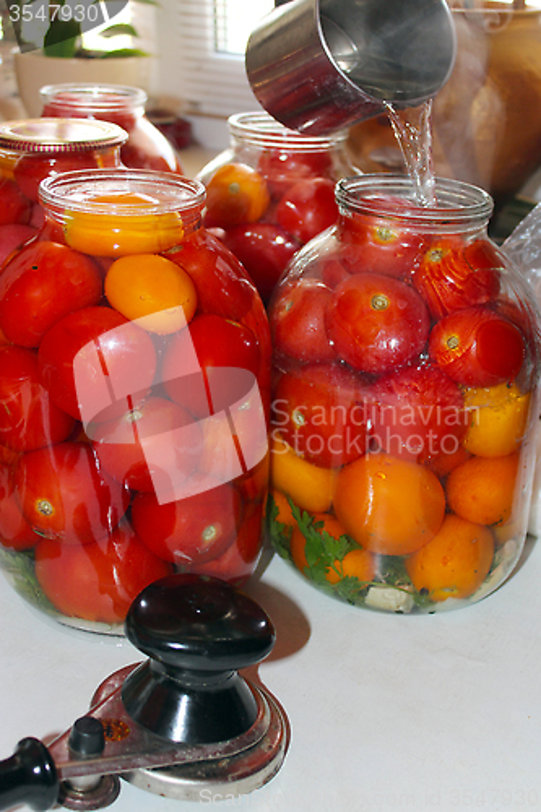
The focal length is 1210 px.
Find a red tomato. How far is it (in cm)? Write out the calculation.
Position in the image: (98, 575)
Edge pixels: (38, 580), (169, 567)
Size in pixels = √((169 − 38)² + (580 − 567)²) = 132 px
Actual size ≈ 7.0 cm
Distance from the camera = focal length × actual size / size in pixels = 1210 × 7.0 / 132 = 64.2 cm
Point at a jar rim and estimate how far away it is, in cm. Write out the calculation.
Position in the image: (119, 184)
Edge pixels: (39, 189), (205, 194)
Size in pixels = √((205 − 39)² + (194 − 189)²) = 166 px
Actual size ≈ 9.0 cm
Distance from the camera = focal length × actual size / size in pixels = 1210 × 9.0 / 166 = 65.6 cm
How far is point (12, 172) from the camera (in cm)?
70.6
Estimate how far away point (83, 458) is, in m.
0.617
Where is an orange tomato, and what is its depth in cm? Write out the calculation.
Position in the image: (122, 226)
Edge pixels: (64, 228), (182, 226)
Size in pixels = √((182 − 64)² + (228 − 226)²) = 118 px
Actual size ≈ 6.0 cm
Distance from the camera = focal length × actual size / size in pixels = 1210 × 6.0 / 118 = 61.5 cm
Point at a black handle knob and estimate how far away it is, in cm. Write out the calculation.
Position in the image: (195, 658)
Edge pixels: (187, 742), (200, 575)
Size in pixels = √((200 − 187)² + (742 − 575)²) = 168 px
Actual size ≈ 8.0 cm
Distance from the camera = focal length × actual size / size in pixels = 1210 × 8.0 / 168 = 57.6 cm
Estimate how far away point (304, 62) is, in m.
0.661
